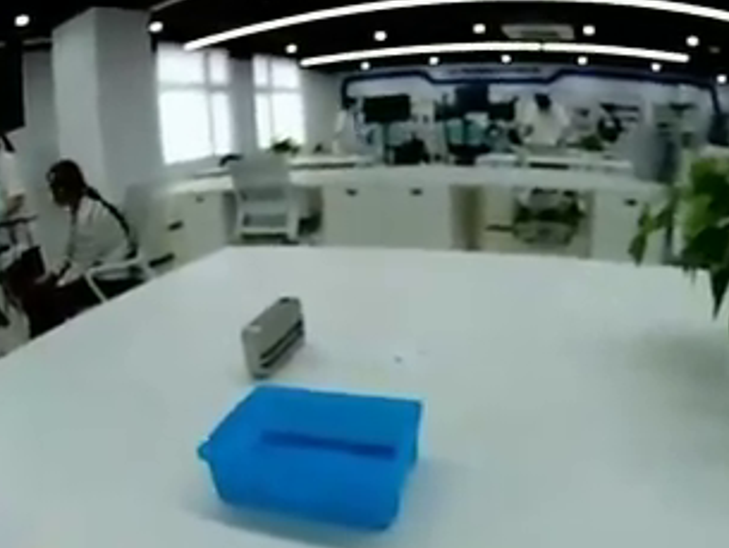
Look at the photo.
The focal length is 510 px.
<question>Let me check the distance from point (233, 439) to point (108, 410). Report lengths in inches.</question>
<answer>9.1</answer>
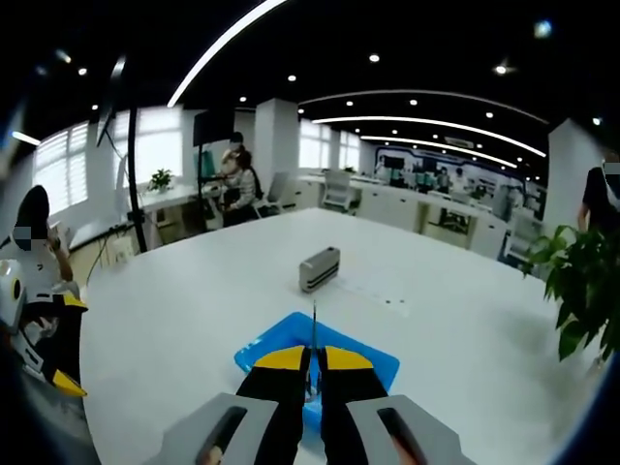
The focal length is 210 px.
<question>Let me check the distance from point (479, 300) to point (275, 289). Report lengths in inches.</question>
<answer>20.2</answer>
